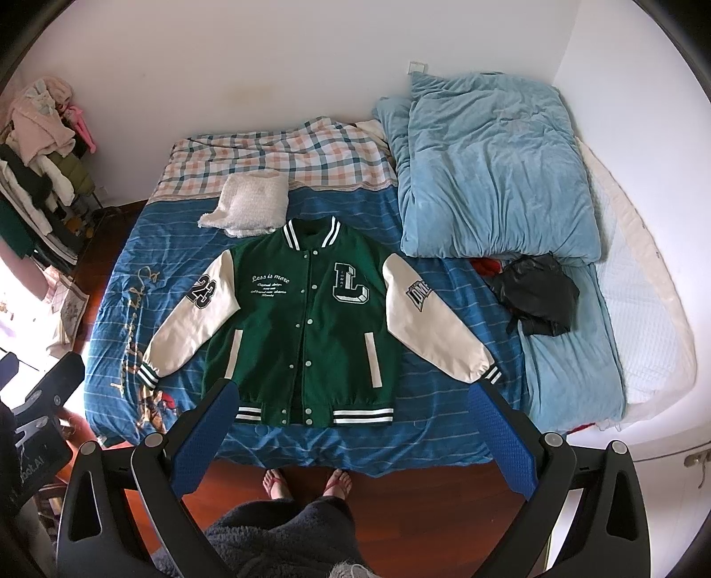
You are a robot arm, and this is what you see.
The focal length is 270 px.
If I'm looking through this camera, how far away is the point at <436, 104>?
Approximately 98.6 cm
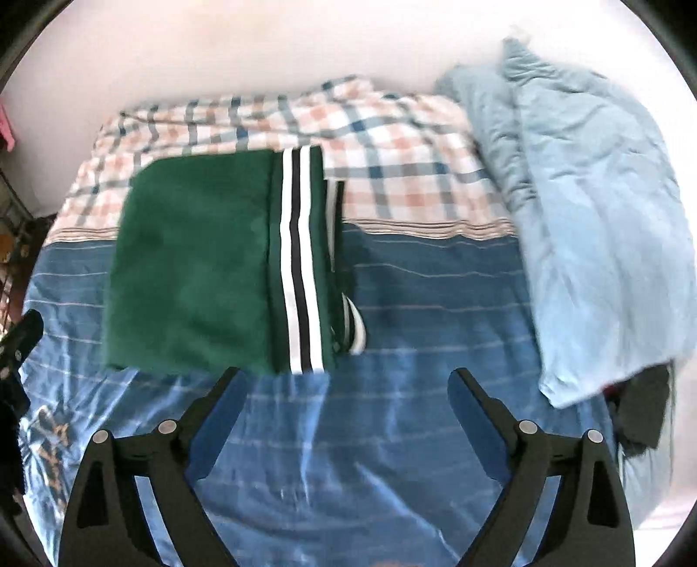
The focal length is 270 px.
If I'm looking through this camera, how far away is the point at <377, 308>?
Approximately 49.6 cm
